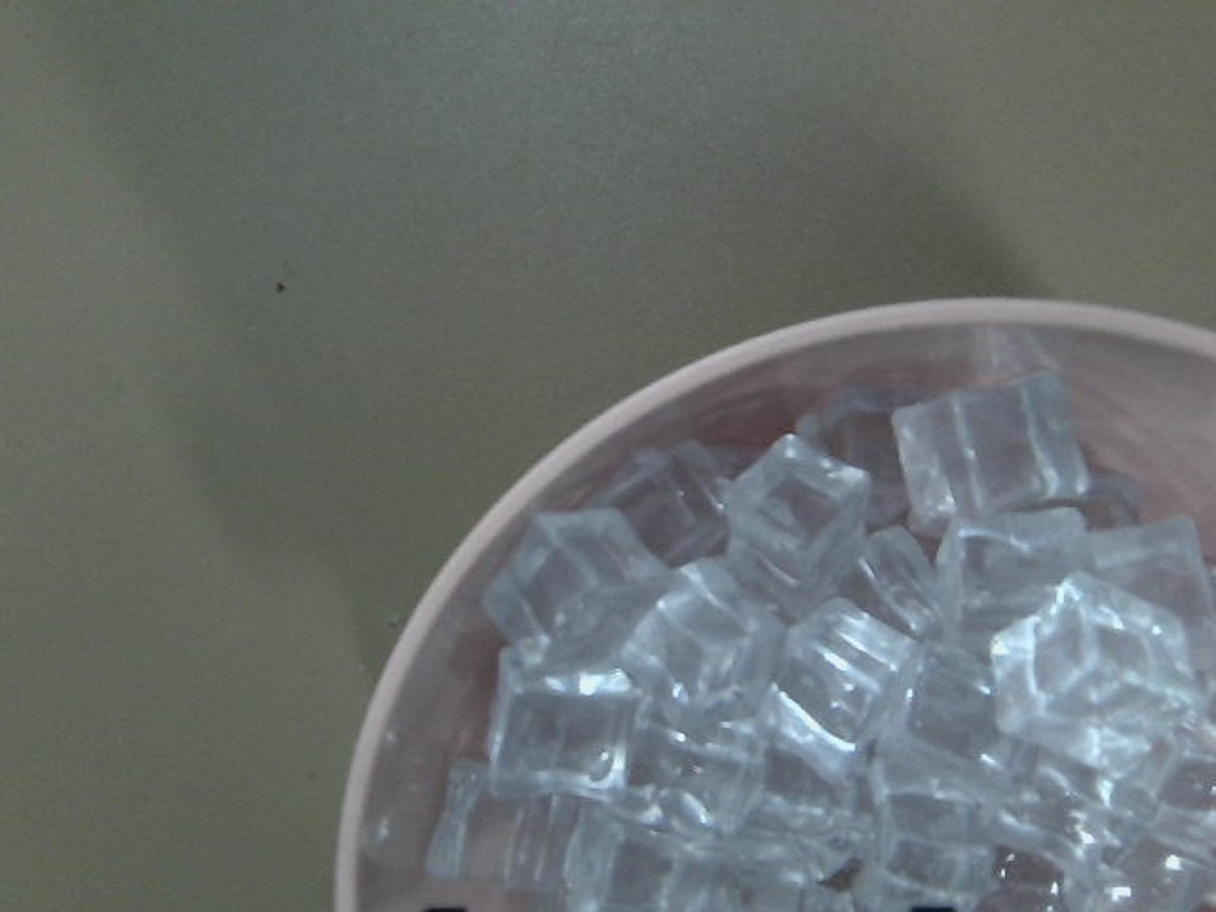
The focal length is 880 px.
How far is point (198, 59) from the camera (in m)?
0.235
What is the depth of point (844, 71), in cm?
22.0
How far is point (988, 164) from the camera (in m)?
0.219
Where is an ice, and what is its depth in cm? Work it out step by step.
Position in the image: (981, 451)
Edges: (903, 470), (1072, 431)
Span in the image = sqrt((1072 - 903)**2 + (470 - 431)**2) = 173 px
True span ~ 3.0 cm
Distance from the camera = focal length * true span / span in the image = 880 * 3.0 / 173 = 15.3 cm
